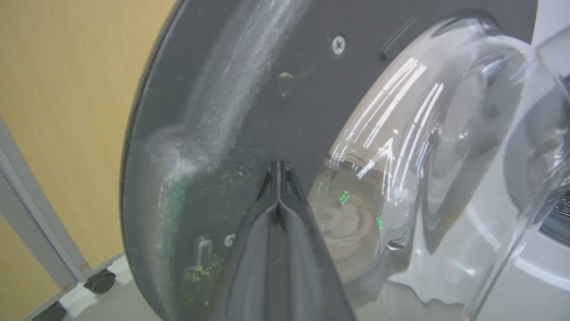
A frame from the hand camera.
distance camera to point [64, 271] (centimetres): 38
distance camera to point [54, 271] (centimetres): 37
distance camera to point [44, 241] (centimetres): 34
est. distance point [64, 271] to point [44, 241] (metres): 0.08
